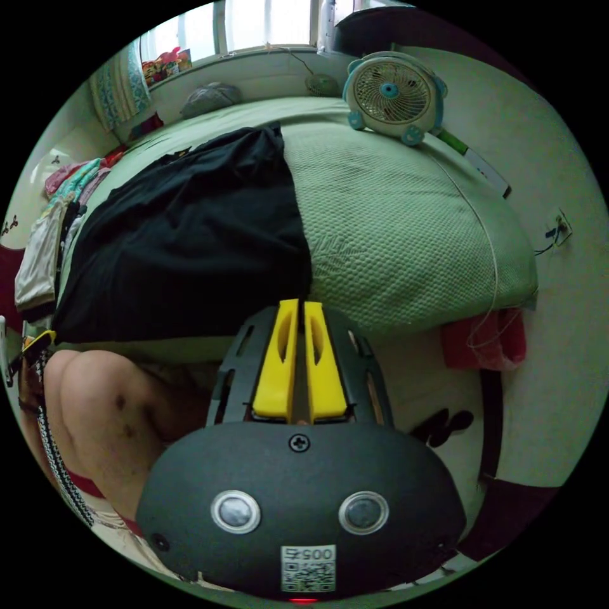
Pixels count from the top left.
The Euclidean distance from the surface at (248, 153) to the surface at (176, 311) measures 27.0 centimetres.
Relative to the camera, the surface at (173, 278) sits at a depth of 18.3 centimetres.
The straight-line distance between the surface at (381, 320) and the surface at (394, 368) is 55.1 centimetres.
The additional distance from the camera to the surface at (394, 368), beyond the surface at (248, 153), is 41.2 centimetres.
